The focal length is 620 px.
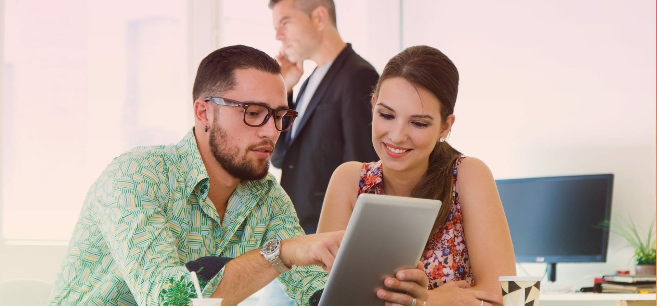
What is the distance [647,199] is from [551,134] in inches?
25.3

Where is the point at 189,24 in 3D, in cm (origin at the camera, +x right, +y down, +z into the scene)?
(-93, -86, 416)

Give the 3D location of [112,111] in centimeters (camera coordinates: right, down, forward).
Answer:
(-138, -27, 398)

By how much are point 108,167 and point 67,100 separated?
2657 millimetres

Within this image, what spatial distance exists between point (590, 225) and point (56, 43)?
339 cm

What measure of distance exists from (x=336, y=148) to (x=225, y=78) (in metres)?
1.57

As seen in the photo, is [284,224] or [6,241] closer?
[284,224]

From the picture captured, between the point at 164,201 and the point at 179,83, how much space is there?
2706 mm

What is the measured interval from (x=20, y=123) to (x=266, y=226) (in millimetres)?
2771

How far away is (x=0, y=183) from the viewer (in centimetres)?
383

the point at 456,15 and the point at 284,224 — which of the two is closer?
the point at 284,224

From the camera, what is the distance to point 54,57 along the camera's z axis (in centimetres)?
393

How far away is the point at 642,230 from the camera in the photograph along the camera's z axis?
3.49 m

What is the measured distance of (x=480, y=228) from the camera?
1.79 metres

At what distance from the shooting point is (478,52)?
13.4 feet

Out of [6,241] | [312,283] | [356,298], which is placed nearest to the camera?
[356,298]

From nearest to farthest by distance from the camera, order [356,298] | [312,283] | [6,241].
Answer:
[356,298]
[312,283]
[6,241]

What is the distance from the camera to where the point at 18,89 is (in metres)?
3.88

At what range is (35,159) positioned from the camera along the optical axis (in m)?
3.90

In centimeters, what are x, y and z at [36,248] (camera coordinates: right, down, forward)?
(-177, 58, 377)

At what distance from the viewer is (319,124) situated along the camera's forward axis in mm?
3223

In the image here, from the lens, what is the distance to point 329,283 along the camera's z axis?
1178 millimetres
